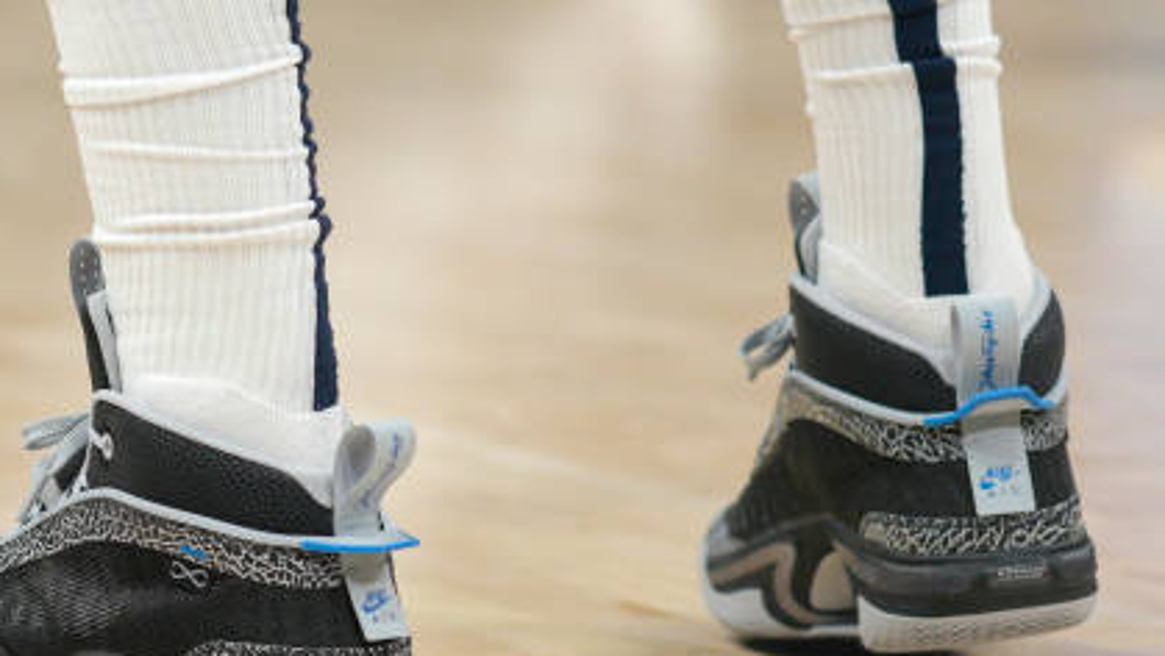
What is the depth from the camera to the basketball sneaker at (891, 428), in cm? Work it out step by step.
Edge pixels: (814, 177), (814, 640)
Physical size across the view ≈ 23.1 cm
Size in the image = 640 - 177 = 463 px
Focal length ≈ 10220 px
Depth = focal length * physical size / size in the image = 10220 * 23.1 / 463 = 509.9 cm
